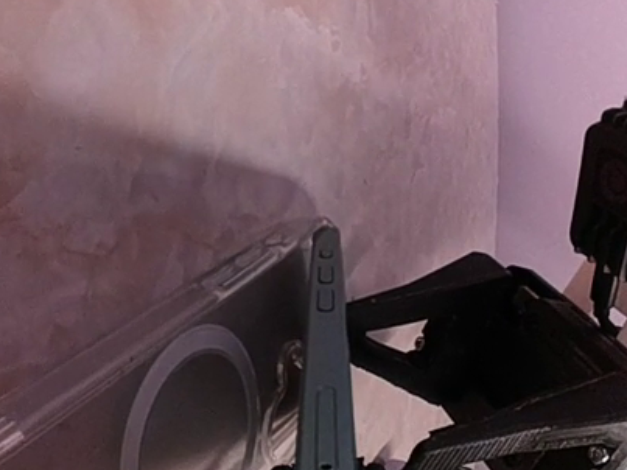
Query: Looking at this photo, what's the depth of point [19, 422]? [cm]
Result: 8.4 centimetres.
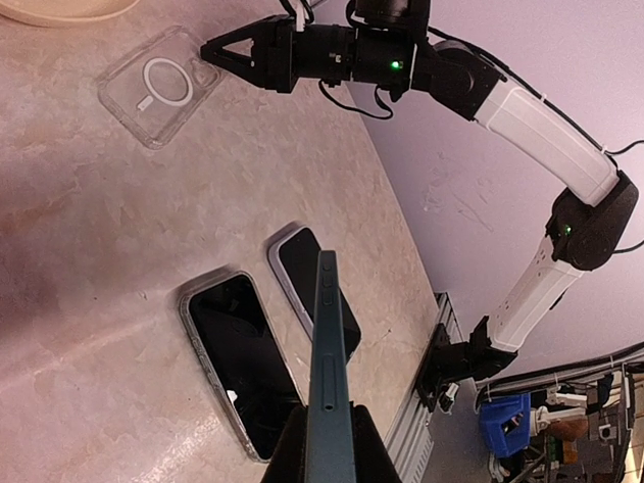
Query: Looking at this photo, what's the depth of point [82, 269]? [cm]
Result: 19.1 centimetres.
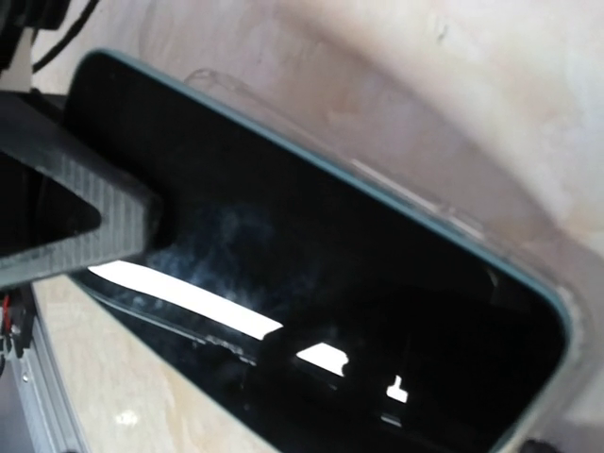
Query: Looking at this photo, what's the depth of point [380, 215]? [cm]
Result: 9.6 centimetres.
